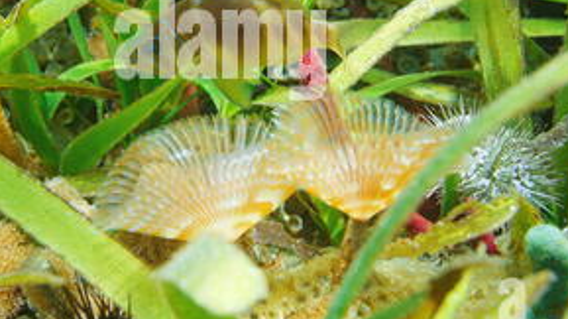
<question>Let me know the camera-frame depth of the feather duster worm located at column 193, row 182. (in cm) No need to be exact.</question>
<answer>37 centimetres</answer>
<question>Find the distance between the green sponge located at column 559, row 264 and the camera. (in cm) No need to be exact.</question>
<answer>36 centimetres</answer>
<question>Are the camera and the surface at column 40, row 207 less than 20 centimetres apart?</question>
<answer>no</answer>
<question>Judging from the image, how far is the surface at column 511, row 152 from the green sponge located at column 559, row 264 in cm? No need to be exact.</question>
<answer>6 centimetres</answer>
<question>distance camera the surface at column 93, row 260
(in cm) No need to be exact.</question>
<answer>35 centimetres</answer>
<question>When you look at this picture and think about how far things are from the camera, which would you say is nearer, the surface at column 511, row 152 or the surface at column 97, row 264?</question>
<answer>the surface at column 97, row 264</answer>
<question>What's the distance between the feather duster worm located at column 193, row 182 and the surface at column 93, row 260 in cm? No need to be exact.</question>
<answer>4 centimetres</answer>
